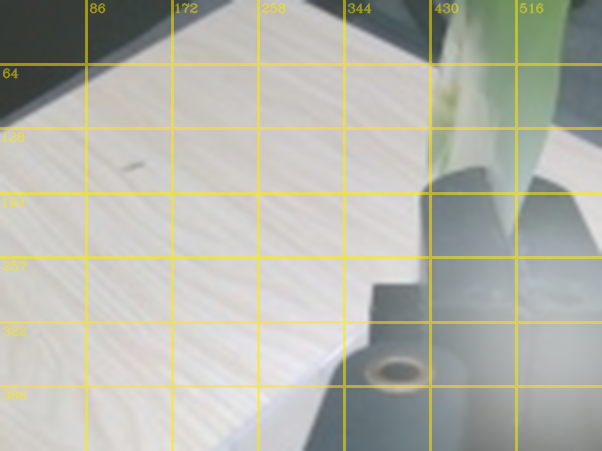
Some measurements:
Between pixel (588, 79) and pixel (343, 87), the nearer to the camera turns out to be pixel (343, 87).
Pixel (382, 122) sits 0.605m from the camera.
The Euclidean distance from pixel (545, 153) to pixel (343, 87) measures 0.164m.
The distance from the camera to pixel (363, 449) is 0.064m.
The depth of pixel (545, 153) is 0.563m.
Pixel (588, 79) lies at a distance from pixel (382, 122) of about 1.135m.
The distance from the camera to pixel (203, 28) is 0.712m.
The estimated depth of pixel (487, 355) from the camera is 0.079m.
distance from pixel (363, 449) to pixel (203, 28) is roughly 0.678m
